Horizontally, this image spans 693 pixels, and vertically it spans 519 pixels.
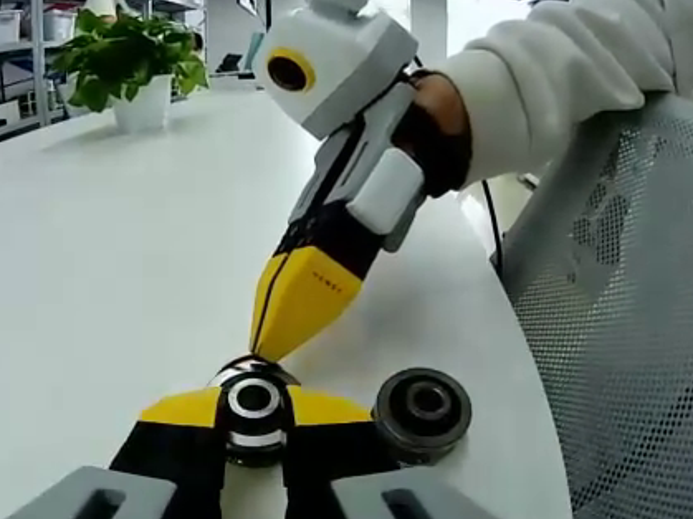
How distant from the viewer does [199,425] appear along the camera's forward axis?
0.258 feet

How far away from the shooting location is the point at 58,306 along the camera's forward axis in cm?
16.4

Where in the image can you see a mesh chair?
(639, 326)

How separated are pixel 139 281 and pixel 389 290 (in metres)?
0.168

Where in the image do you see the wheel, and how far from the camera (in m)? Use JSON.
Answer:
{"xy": [253, 400], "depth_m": 0.128}

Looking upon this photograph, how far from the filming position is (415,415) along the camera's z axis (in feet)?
0.415

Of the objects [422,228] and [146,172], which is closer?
[422,228]

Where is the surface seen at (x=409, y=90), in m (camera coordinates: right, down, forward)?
(0.032, -0.075, 0.143)

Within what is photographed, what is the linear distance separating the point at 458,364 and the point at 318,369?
7.7 centimetres

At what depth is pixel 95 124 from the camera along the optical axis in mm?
753

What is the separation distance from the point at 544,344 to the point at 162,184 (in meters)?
0.415

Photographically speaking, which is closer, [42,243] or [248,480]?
[248,480]

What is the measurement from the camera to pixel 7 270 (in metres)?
0.178

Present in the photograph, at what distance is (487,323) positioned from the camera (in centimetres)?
21.2

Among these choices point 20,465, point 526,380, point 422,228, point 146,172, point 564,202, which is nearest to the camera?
point 20,465

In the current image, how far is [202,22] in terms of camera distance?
3.725 m

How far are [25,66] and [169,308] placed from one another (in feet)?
10.022

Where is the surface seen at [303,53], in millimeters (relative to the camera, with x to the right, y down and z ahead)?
(-17, -100, 148)

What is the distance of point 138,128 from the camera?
2.085 feet
